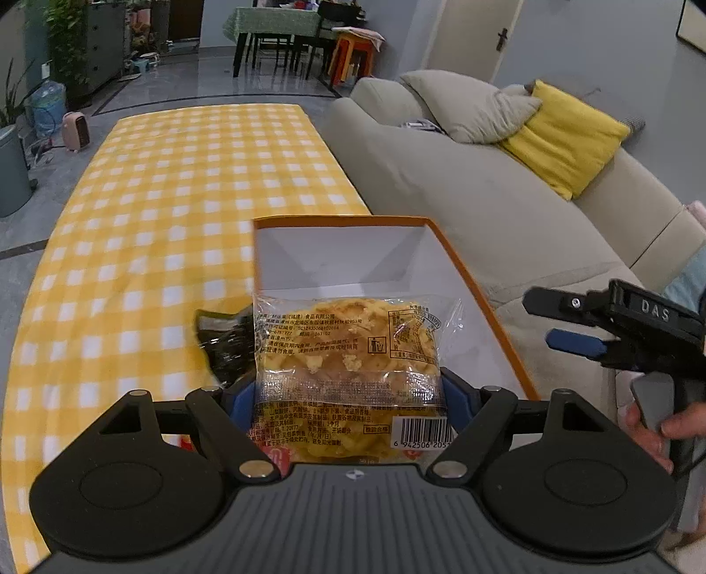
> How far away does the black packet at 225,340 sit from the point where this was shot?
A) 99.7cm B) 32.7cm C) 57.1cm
B
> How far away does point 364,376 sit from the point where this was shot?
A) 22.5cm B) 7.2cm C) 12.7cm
C
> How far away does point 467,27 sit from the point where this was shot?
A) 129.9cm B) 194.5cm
B
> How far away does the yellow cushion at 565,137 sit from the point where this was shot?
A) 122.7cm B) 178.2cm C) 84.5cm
C
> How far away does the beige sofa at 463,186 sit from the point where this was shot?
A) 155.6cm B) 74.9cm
B
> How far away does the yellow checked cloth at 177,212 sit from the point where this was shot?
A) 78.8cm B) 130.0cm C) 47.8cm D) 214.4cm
C
